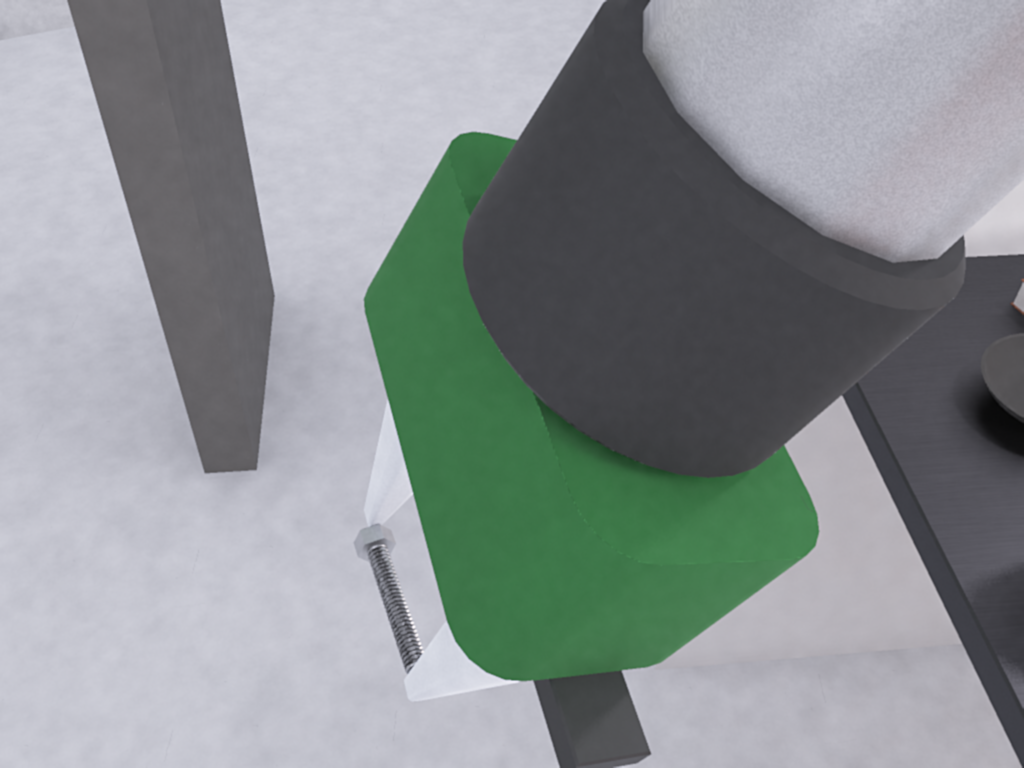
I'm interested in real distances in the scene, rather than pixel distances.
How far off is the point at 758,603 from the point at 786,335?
146.1cm

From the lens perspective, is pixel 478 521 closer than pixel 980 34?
No

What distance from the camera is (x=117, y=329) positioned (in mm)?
2200

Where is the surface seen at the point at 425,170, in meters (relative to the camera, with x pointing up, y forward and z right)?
(0.569, 2.687, -0.231)

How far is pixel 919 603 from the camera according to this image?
1571 millimetres

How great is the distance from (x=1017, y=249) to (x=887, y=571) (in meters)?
0.591

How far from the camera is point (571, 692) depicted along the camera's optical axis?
0.188 m

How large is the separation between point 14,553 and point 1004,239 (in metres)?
1.624

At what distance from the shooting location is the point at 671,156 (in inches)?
5.26

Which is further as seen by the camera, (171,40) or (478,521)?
(171,40)

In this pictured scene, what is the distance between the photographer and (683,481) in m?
0.170

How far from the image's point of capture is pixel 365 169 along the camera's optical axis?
105.68 inches

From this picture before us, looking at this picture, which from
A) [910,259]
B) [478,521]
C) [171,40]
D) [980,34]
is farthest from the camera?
[171,40]

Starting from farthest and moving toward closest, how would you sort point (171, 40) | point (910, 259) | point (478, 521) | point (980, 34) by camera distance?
point (171, 40), point (478, 521), point (910, 259), point (980, 34)

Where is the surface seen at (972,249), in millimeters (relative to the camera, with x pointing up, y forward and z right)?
(144, 1080, 494)

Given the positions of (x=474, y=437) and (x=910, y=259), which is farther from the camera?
(x=474, y=437)

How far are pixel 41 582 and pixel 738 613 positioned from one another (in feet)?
3.826

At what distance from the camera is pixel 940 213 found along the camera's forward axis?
135 millimetres

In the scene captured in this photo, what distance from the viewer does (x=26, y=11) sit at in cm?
316.9

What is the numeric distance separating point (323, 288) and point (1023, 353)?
5.634 ft

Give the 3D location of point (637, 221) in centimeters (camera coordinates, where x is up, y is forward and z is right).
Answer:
(2.2, 13.9, 1.7)

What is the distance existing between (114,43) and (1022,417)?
45.75 inches

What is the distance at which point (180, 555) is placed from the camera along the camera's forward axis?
1771 mm
